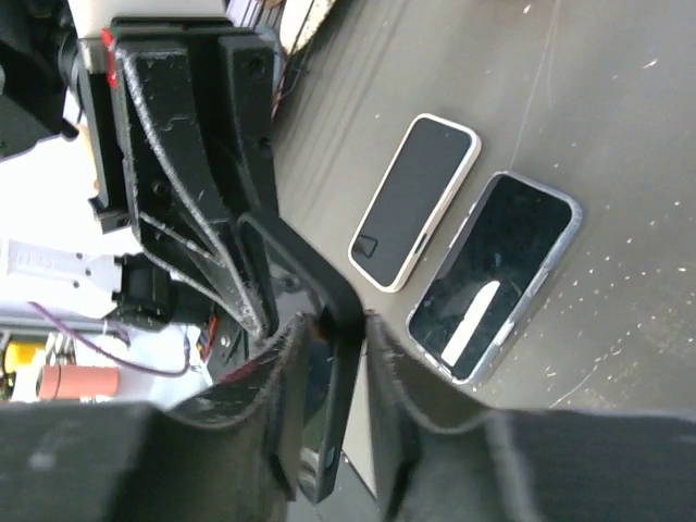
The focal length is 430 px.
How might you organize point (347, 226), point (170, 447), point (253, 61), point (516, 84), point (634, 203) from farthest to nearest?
1. point (347, 226)
2. point (516, 84)
3. point (634, 203)
4. point (253, 61)
5. point (170, 447)

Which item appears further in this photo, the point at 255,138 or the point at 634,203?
the point at 634,203

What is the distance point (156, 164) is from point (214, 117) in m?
0.032

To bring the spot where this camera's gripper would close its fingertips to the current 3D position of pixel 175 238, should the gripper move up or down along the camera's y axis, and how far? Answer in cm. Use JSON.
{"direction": "up", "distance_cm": 3.3}

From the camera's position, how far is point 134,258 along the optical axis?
0.526m

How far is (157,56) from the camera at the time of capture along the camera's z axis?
5.78 inches

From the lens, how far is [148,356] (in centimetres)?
78.2

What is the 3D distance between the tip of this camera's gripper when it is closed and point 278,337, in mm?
22

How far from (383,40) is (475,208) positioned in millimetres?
241

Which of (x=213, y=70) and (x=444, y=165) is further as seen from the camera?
(x=444, y=165)

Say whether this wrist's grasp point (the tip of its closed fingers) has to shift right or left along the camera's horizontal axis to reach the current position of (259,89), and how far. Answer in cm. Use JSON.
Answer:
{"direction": "left", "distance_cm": 3.3}

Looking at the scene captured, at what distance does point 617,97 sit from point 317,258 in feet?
0.801

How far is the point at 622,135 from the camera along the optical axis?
0.264m

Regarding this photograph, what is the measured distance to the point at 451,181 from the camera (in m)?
0.340

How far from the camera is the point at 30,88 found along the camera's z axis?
0.731 feet

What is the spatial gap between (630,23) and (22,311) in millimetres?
941

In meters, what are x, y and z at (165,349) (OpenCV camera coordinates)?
(-0.313, 0.146, 0.728)

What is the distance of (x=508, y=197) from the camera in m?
0.302

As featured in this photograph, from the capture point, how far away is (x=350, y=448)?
0.387 m

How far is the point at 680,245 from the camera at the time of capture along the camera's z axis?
9.20 inches

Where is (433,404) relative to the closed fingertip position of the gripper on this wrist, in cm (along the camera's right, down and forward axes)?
(2.0, 0.7, -6.6)

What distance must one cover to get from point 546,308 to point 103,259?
0.471 m

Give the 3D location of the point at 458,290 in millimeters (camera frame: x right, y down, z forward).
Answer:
(83, 20, 321)

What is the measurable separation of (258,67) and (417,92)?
26.1 cm

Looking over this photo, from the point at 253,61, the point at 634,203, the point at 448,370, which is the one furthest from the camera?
the point at 634,203

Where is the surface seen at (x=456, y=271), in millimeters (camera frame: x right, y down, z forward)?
(83, 5, 325)
